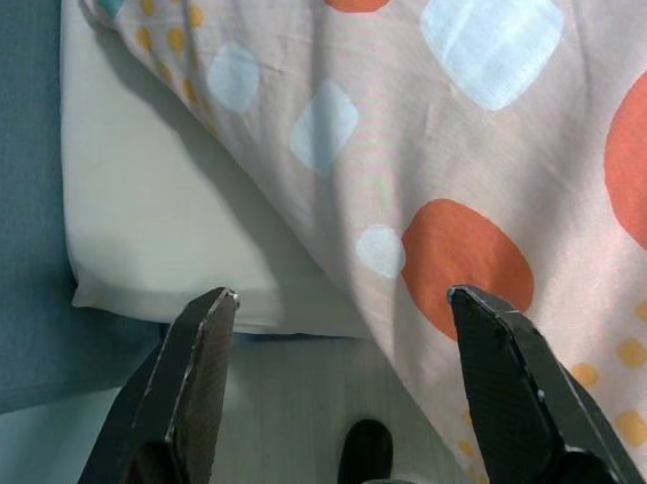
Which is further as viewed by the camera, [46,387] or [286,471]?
[286,471]

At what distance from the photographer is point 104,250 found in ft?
1.241

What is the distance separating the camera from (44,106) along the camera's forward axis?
1.261 feet

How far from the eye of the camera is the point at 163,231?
0.374 m

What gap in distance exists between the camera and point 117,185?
0.383 m

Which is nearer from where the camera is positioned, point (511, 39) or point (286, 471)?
point (511, 39)

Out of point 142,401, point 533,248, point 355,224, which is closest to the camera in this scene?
point 142,401

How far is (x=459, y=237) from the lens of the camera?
18.7 centimetres

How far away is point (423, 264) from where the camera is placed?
20.0 cm

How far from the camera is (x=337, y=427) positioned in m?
0.701

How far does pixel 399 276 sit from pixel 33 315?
0.304 metres

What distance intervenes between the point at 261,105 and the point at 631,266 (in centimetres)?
18.1

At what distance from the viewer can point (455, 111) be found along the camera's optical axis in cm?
18.8

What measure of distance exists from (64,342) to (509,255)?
0.378 m

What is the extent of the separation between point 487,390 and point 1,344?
0.354m

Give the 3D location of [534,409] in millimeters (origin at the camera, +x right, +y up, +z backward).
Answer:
(34, -27, -75)

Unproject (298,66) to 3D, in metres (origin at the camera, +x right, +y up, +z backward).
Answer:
(-0.013, 0.086, -0.229)

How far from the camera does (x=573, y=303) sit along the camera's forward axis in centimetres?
15.9

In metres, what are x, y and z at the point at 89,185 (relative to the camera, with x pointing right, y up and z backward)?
(-0.196, 0.047, -0.386)

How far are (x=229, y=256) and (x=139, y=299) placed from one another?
95mm

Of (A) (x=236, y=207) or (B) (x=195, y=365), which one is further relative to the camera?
(A) (x=236, y=207)

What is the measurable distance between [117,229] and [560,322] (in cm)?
33.4

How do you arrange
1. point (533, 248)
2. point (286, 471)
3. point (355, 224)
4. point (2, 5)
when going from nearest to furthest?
point (533, 248)
point (355, 224)
point (2, 5)
point (286, 471)
